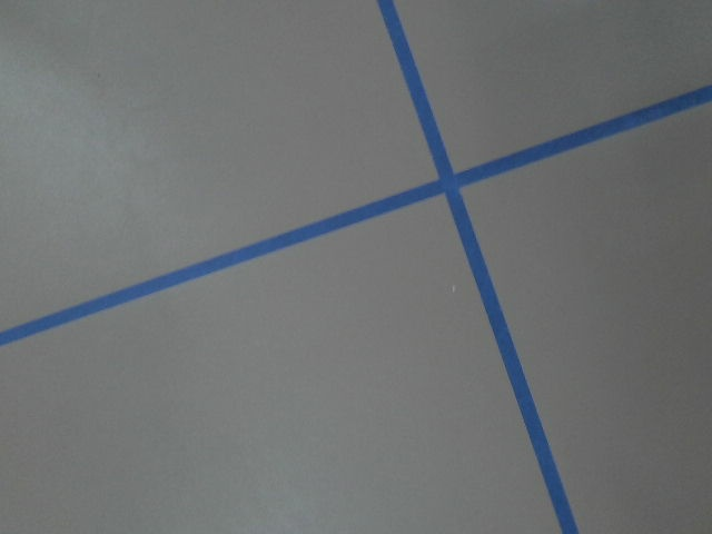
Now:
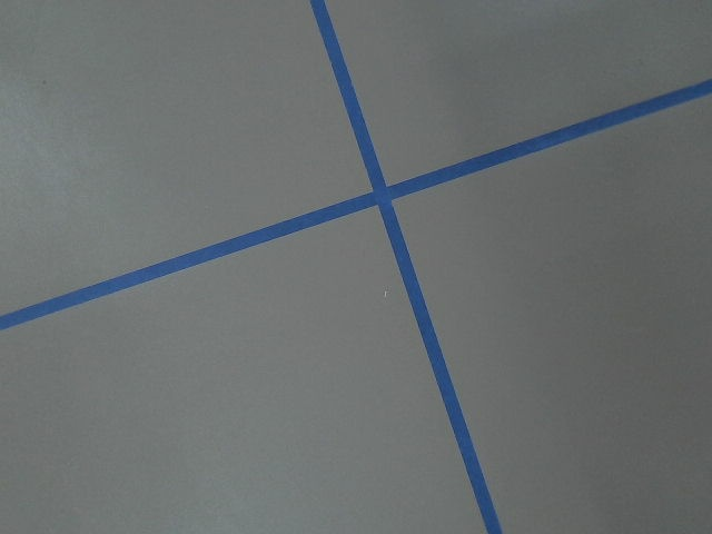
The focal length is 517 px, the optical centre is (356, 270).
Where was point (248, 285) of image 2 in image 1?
[308, 279]
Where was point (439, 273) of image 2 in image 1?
[512, 265]
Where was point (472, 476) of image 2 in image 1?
[549, 484]
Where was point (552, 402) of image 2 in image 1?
[638, 404]
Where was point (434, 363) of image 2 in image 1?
[507, 362]
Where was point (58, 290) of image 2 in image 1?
[115, 286]
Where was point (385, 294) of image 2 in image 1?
[453, 288]
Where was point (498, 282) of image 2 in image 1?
[578, 274]
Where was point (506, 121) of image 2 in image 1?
[585, 100]
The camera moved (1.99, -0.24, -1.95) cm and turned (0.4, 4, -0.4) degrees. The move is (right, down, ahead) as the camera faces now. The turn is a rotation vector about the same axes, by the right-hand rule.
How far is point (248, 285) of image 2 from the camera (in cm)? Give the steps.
In image 1: (308, 279)
Lens distortion: small
Corrected for the turn = (308, 279) rotated by (-0.4, -4, 0.4) degrees = (271, 282)
Shift in x = 271 − 248 = 23 px
Pixels from centre = 271 − 356 = -85 px
Depth = (focal length × move right − pixels from centre × move ahead) / shift = (517 × 1.99 − (-85) × (-1.95)) / 23 = (1028.83 − 165.75) / 23 = 863.08 / 23 = 37.5 cm
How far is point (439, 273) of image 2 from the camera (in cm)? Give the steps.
In image 1: (512, 265)
Lens distortion: small
Corrected for the turn = (512, 265) rotated by (-0.4, -4, 0.4) degrees = (473, 270)
Shift in x = 473 − 439 = 34 px
Pixels from centre = 473 − 356 = 117 px
Depth = (focal length × move right − pixels from centre × move ahead) / shift = (517 × 1.99 − 117 × (-1.95)) / 34 = (1028.83 − (-228.15)) / 34 = 1256.98 / 34 = 37.0 cm
